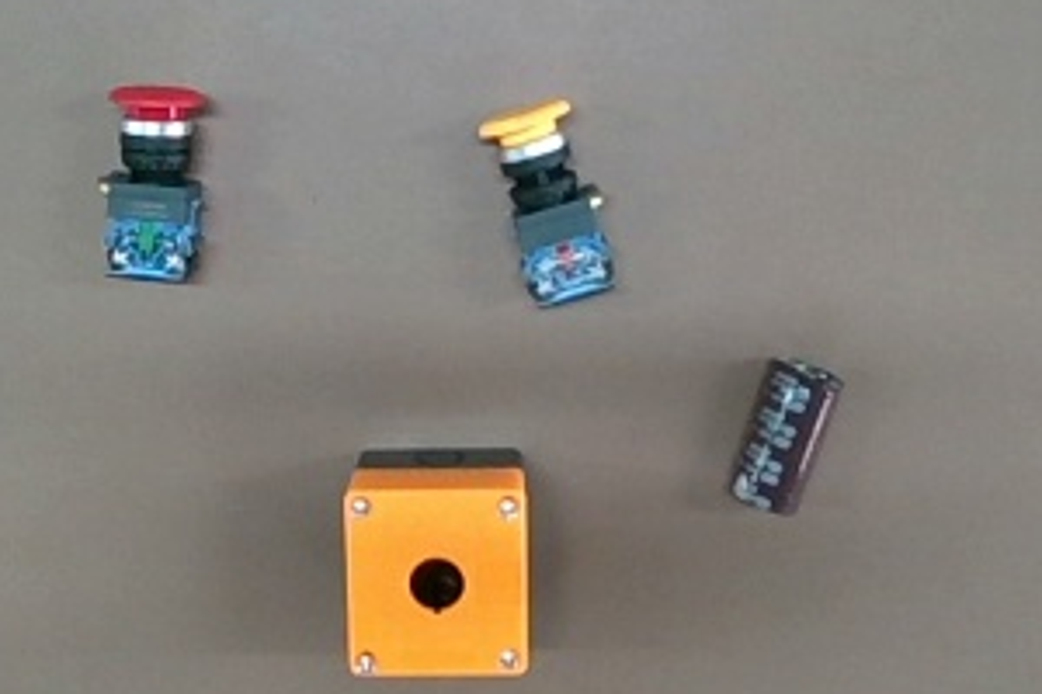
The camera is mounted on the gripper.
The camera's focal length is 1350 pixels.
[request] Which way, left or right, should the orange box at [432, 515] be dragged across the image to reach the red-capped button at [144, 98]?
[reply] Left.
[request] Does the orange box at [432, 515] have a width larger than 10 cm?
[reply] No.
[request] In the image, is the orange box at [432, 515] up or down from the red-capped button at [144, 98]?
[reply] Down.
